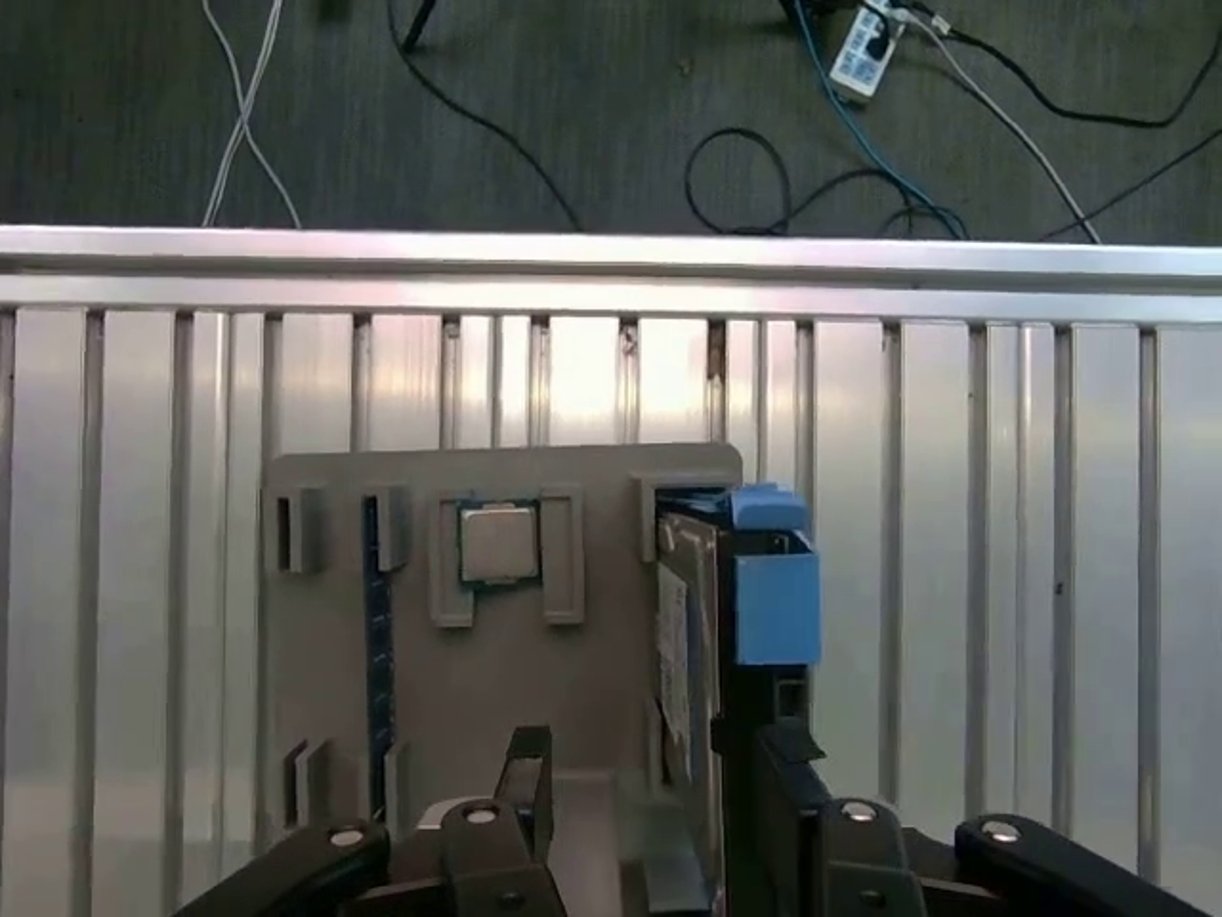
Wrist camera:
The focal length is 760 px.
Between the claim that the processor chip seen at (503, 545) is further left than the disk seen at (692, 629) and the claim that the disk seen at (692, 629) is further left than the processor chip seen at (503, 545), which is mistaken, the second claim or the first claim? The second claim.
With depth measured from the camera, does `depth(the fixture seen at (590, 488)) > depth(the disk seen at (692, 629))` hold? Yes.
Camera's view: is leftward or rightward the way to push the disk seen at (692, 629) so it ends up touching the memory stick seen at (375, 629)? Leftward.
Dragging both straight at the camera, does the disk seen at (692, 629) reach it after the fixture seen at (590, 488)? No.
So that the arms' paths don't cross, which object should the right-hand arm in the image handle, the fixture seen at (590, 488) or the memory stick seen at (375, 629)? The fixture.
